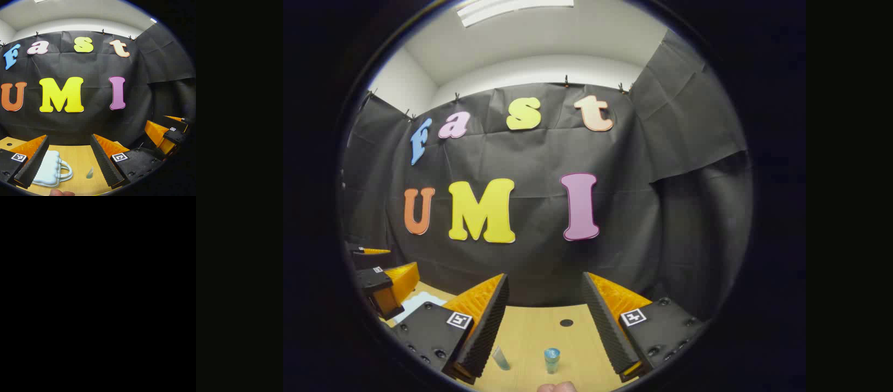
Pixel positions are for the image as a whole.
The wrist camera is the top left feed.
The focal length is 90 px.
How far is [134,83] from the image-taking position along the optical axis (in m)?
0.796

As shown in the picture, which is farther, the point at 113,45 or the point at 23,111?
the point at 113,45

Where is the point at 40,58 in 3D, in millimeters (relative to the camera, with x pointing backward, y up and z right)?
(-553, 400, -457)

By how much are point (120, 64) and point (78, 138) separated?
0.846 m

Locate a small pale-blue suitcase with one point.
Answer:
[51, 170]

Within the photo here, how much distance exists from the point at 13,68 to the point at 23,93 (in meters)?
0.315

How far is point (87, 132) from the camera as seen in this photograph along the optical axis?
656 mm

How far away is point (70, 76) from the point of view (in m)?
0.626

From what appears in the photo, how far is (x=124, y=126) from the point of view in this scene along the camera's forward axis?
0.728 metres

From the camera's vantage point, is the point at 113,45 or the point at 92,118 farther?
the point at 113,45

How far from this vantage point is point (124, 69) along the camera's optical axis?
2.575 feet

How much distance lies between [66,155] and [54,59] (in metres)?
0.847

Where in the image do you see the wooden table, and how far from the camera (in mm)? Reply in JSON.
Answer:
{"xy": [78, 155], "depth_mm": 475}

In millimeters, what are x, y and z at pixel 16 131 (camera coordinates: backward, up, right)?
(-451, -350, -683)

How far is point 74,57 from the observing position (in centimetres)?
64.4

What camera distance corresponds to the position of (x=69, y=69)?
626 millimetres

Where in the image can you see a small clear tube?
[90,172]

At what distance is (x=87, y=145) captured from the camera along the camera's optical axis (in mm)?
625

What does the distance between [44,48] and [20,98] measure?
0.566m
